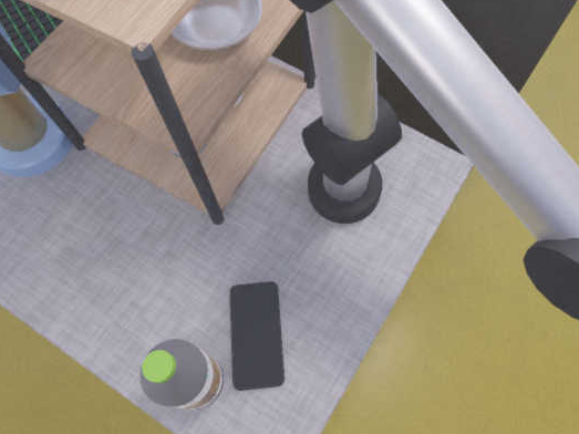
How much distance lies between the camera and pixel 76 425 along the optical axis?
1.316 m

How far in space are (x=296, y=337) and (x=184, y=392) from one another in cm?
20.0

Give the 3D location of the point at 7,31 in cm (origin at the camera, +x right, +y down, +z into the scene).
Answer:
(-49.0, -32.4, 90.7)

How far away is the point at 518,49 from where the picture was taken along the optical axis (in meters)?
0.864

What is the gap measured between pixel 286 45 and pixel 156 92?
0.869 meters

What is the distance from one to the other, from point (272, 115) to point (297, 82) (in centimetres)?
7.6

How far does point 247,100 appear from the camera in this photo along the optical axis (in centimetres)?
84.1

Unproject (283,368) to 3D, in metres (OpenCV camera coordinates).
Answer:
(-0.007, 0.200, 0.686)

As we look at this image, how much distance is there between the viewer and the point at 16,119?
738 mm

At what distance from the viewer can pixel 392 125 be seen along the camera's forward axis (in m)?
0.607

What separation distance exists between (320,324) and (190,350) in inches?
8.25

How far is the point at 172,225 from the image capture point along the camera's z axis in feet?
2.548

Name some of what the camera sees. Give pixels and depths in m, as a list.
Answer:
- bottle (181, 375): 0.537 m
- phone (256, 337): 0.701 m
- bowl (220, 16): 0.670 m

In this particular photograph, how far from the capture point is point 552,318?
1.359 meters

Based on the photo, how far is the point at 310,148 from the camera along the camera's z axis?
0.646 m
